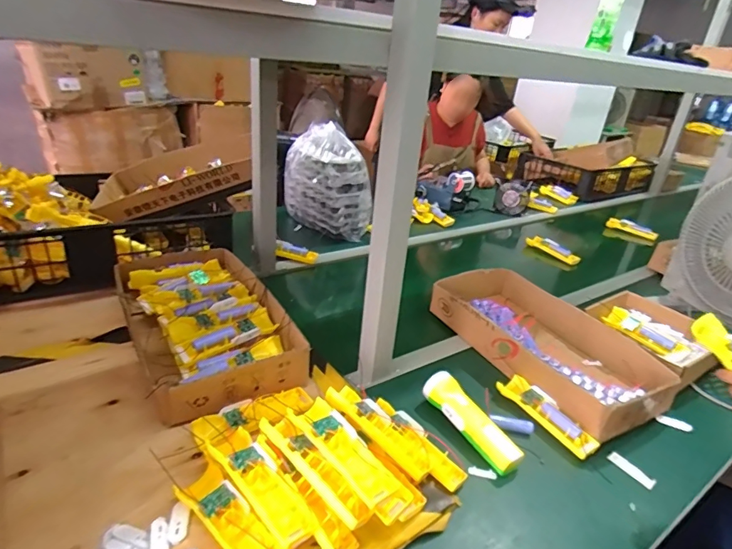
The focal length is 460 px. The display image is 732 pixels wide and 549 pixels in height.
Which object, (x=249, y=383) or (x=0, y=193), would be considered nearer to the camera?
(x=249, y=383)

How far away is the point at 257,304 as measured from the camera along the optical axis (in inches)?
32.18

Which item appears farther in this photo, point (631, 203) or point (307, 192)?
point (631, 203)

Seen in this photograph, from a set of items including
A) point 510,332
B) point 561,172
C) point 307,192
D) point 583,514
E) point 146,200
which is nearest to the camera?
point 583,514

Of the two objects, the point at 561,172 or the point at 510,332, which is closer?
the point at 510,332

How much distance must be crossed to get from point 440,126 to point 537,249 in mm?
861

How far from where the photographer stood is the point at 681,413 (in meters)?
0.76

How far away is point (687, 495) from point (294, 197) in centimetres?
110.9

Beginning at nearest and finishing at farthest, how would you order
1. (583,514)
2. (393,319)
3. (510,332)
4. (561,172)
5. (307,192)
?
(583,514)
(393,319)
(510,332)
(307,192)
(561,172)

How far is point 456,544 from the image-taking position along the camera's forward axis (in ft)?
1.72

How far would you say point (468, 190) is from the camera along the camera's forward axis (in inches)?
63.37

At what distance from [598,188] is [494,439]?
168.1 centimetres

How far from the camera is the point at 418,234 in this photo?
4.620 feet

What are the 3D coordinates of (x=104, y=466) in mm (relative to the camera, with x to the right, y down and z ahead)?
(-321, 236, 560)

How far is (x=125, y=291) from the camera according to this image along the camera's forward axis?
0.88 meters

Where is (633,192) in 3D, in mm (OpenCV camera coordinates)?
(1282, -392, 2189)

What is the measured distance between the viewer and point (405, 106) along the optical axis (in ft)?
1.88

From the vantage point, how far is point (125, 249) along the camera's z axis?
91.7 cm

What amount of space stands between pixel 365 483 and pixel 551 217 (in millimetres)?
1452

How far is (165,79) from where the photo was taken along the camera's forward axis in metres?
2.32

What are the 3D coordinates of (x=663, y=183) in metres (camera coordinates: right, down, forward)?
(1.416, -0.431, 2.173)

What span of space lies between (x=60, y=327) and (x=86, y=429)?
0.30 m

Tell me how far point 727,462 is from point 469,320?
43.6 centimetres
